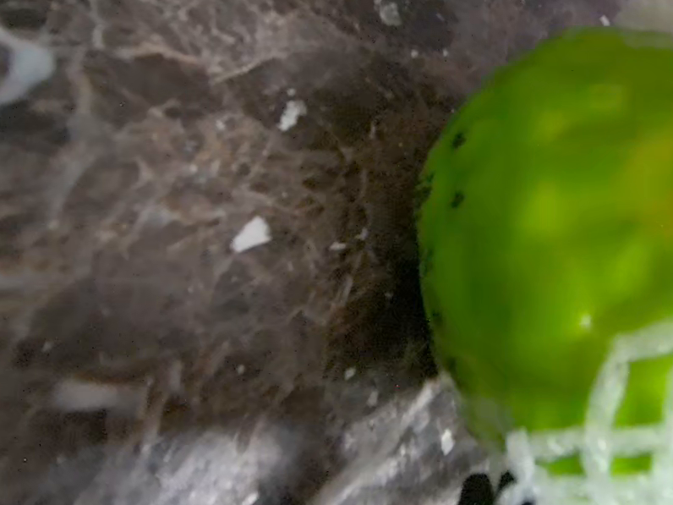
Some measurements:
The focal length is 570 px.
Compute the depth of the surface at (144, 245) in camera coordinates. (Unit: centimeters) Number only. 9.2
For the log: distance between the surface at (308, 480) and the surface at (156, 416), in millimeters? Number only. 28
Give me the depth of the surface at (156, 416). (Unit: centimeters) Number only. 9.5
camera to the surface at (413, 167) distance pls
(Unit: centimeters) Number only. 11.5
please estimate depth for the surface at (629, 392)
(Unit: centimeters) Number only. 6.9
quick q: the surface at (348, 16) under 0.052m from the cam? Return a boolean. false
